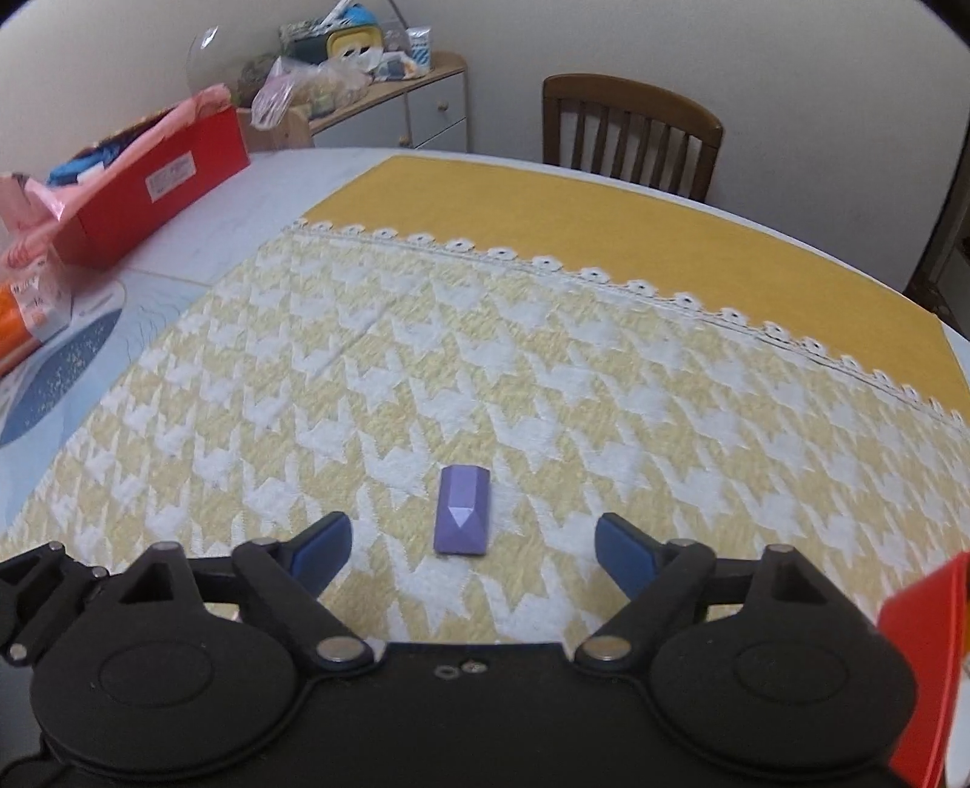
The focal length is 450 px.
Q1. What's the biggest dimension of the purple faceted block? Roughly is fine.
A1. around 4cm

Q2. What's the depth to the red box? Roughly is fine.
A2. around 40cm

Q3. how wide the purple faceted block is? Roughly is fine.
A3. around 2cm

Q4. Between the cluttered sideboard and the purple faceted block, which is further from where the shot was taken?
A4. the cluttered sideboard

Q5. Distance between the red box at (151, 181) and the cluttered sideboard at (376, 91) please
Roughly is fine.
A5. around 50cm

